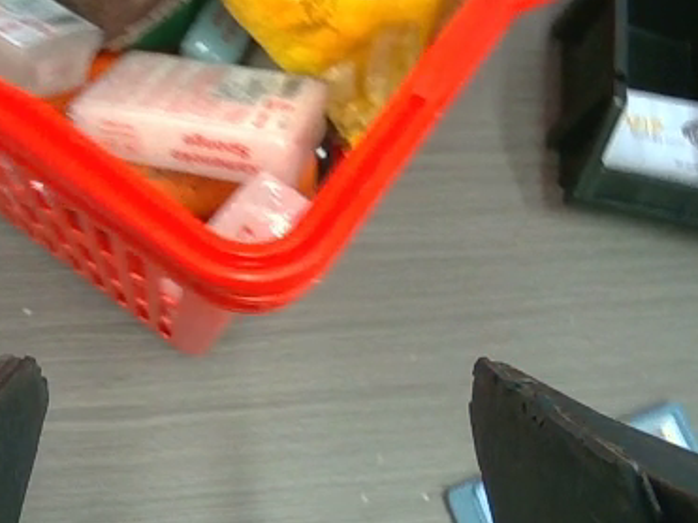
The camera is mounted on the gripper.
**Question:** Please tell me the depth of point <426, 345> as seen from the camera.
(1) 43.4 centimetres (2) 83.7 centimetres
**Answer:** 1

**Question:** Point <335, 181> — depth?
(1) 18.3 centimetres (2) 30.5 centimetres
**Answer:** 1

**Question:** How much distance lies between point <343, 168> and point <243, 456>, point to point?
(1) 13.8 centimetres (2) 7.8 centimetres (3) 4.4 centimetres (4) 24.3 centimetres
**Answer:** 4

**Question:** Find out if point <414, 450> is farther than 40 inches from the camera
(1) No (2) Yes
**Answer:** 1

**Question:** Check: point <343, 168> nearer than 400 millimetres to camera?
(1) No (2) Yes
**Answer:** 2

